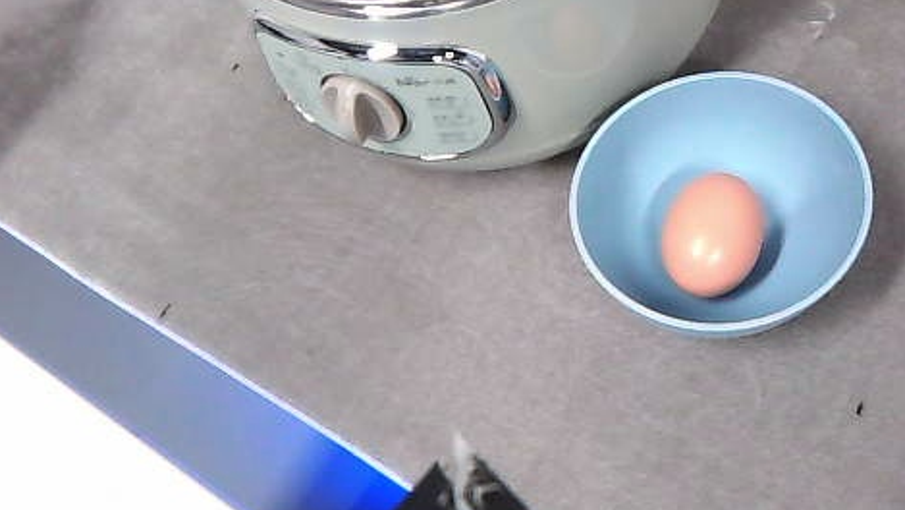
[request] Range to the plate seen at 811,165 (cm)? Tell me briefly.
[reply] The distance between the lens and the plate seen at 811,165 is 38.3 centimetres.
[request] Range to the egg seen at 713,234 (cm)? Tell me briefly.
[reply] The distance between the lens and the egg seen at 713,234 is 37.4 centimetres.
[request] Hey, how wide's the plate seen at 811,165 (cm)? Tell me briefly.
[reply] To fit around the plate seen at 811,165, the fingers should spread 11.9 centimetres.
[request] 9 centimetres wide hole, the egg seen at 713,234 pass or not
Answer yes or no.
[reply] Yes.
